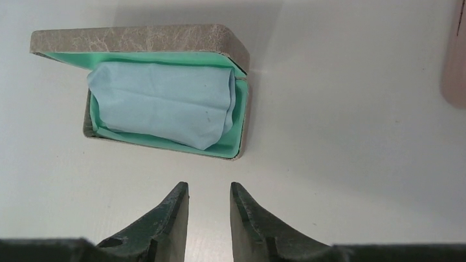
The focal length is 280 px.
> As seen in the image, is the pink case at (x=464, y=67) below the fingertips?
no
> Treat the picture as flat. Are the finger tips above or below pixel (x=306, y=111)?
below
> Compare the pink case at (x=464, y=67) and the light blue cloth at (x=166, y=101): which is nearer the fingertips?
the light blue cloth
